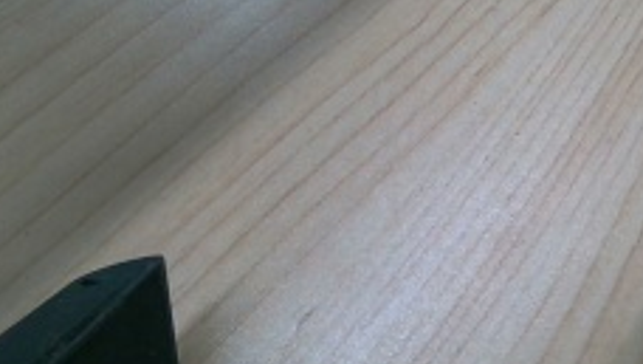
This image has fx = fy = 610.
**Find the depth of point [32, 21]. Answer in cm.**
14.1 cm.

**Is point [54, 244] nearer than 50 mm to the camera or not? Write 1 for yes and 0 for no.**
0

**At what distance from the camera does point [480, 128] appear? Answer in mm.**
106 mm.

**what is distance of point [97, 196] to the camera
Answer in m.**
0.112 m.

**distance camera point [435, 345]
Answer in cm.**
8.6 cm.

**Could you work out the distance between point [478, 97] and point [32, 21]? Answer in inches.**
3.8 in.

